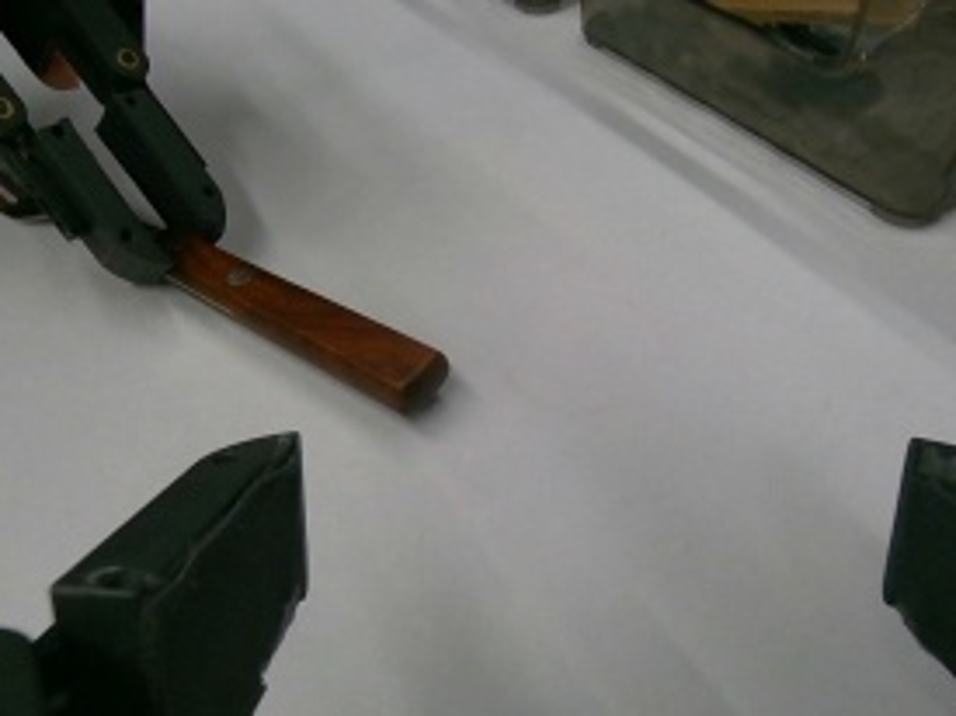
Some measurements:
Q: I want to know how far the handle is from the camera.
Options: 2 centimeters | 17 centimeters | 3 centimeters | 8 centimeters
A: 17 centimeters
